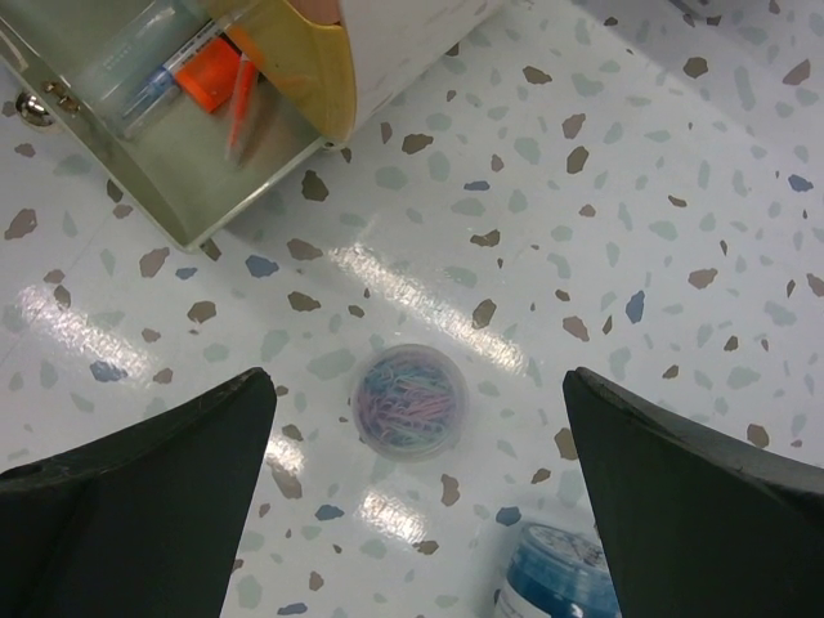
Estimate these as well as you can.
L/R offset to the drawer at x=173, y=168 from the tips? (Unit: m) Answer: 0.137 m to the left
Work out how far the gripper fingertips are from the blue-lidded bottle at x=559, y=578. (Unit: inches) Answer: 6.8 in
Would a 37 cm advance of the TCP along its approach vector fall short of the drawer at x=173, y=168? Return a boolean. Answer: false
